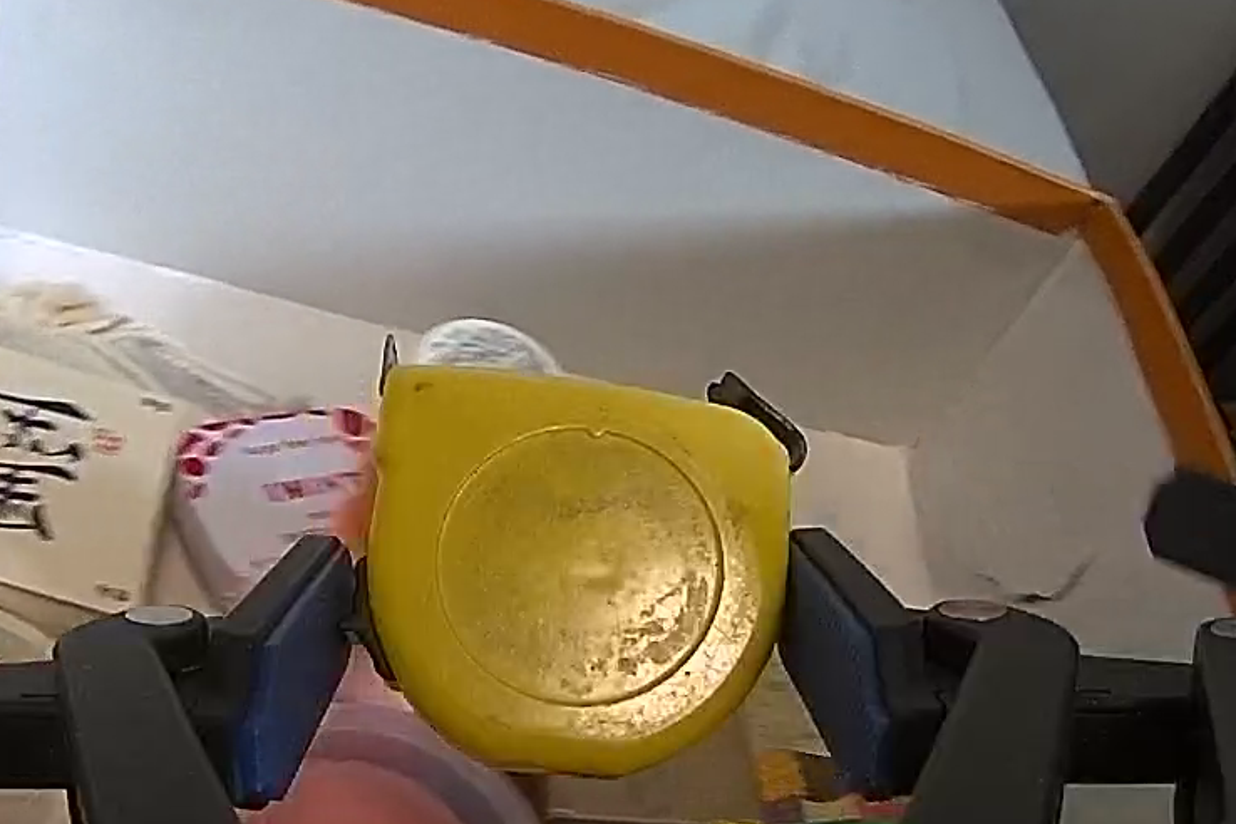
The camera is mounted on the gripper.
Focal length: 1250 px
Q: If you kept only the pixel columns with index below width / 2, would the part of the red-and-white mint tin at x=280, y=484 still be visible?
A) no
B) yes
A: B
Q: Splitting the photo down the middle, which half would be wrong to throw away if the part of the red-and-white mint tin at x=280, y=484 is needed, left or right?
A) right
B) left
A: B
